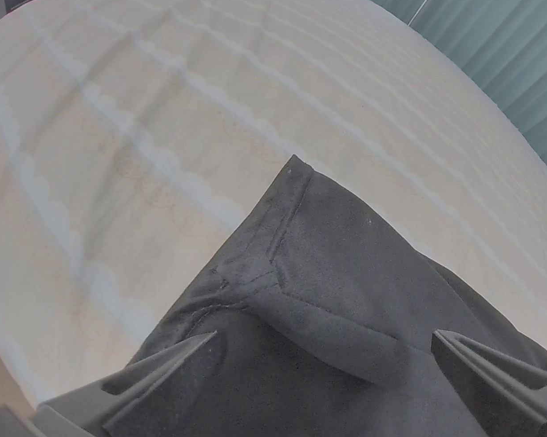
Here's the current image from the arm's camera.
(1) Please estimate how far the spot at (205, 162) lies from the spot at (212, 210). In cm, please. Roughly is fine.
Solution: 4 centimeters
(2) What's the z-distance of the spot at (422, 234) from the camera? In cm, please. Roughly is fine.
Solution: 18 centimeters
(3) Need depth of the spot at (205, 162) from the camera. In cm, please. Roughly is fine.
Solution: 16 centimeters
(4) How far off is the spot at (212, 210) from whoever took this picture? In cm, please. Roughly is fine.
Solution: 14 centimeters
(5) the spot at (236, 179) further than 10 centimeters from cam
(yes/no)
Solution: yes
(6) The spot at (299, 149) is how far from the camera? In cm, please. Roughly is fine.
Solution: 19 centimeters
